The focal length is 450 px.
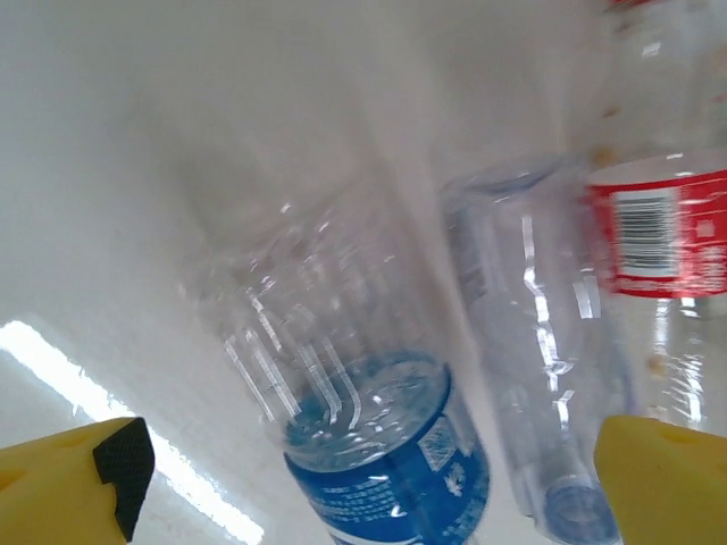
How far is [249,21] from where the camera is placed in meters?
0.150

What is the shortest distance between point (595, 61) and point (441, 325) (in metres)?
0.136

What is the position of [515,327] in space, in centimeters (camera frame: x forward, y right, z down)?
(20.9, 7.1, 2.6)

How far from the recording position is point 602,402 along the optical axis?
23.5 cm

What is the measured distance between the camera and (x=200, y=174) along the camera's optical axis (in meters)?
0.154

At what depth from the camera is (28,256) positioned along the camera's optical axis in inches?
5.60

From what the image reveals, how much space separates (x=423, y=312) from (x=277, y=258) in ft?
0.218

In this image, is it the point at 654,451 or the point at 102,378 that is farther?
the point at 102,378

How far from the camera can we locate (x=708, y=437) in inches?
3.05

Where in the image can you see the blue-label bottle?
[342, 387]

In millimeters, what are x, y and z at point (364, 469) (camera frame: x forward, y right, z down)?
(128, 0, 57)

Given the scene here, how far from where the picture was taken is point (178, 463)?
0.557 feet

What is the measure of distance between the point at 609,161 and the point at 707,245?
0.068 meters

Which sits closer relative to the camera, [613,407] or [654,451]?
[654,451]

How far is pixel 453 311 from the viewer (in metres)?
0.197

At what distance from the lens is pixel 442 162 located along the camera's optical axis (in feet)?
0.598

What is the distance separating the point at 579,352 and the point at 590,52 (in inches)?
5.54

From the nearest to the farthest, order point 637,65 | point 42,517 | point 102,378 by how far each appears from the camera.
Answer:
point 42,517
point 102,378
point 637,65
